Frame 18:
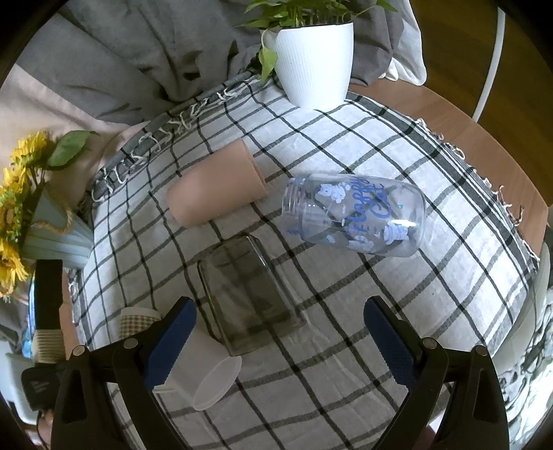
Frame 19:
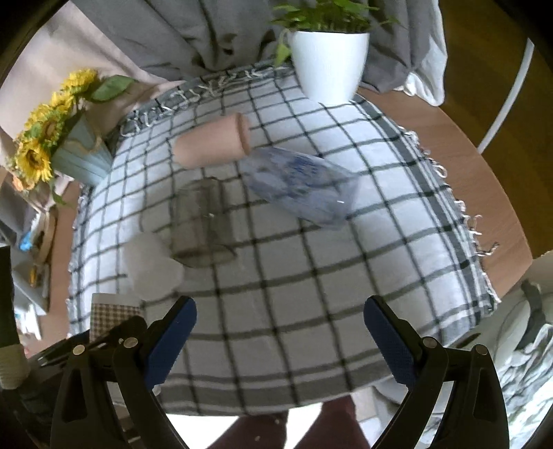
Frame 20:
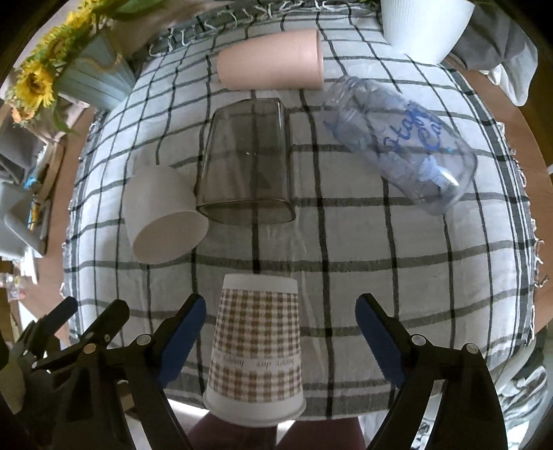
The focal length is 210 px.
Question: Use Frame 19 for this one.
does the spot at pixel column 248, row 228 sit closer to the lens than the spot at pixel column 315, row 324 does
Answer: nope

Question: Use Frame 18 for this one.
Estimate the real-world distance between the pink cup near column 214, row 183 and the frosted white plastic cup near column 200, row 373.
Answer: Looks like 17.7 centimeters.

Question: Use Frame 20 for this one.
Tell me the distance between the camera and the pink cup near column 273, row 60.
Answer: I'd say 15.2 centimeters.

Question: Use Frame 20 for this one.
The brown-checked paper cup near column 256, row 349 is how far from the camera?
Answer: About 10.8 centimeters.

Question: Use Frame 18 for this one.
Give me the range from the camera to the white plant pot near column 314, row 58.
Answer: Approximately 21.3 centimeters.

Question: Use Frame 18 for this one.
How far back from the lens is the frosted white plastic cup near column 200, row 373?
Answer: Around 13.1 centimeters.

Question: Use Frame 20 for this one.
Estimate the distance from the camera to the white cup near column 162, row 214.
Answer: Approximately 12.8 centimeters.

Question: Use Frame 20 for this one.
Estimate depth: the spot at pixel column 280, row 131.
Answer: Looks like 13.8 centimeters.

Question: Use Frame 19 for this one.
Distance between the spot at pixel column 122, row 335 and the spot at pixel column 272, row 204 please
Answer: Straight line: 22.4 centimeters.

